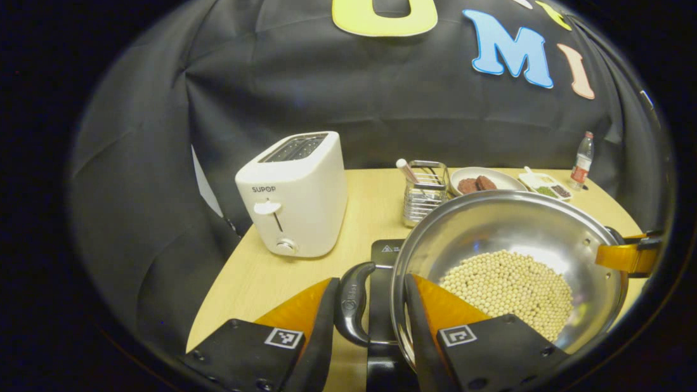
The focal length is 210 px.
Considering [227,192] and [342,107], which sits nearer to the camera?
[342,107]

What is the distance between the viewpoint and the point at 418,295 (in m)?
0.107

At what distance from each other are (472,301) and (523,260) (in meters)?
0.102

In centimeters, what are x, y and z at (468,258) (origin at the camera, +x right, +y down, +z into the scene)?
(14.1, 8.7, 20.2)

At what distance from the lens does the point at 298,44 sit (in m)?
0.399

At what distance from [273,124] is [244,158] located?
165mm

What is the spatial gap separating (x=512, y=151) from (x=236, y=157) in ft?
3.074

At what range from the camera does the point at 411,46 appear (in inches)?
15.35

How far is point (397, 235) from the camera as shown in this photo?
36.6cm

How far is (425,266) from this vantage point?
0.608 feet

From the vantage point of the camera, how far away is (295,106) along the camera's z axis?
1.671 feet

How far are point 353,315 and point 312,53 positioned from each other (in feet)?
2.026

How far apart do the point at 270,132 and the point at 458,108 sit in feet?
1.852

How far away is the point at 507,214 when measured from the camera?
19.8 cm

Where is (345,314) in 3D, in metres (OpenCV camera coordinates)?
(-0.004, 0.085, 0.108)

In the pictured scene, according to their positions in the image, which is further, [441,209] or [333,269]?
[333,269]

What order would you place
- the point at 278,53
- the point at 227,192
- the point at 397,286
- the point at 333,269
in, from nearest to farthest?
the point at 397,286
the point at 333,269
the point at 278,53
the point at 227,192

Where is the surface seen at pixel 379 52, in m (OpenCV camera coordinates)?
(0.072, -0.435, 0.411)

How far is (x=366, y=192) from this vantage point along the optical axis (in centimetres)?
50.4

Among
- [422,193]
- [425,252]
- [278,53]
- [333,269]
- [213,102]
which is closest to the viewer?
[425,252]

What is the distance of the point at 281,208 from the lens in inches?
10.51

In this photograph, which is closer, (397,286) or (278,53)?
(397,286)

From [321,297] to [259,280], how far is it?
230mm
